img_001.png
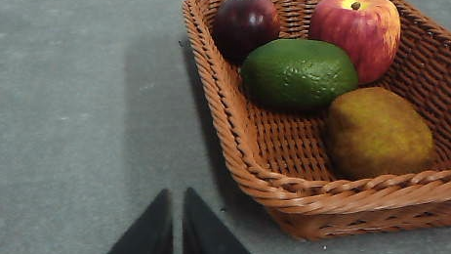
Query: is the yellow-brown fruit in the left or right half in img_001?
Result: right
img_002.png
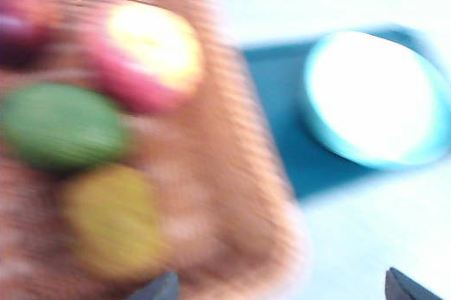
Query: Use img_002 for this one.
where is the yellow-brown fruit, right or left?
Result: left
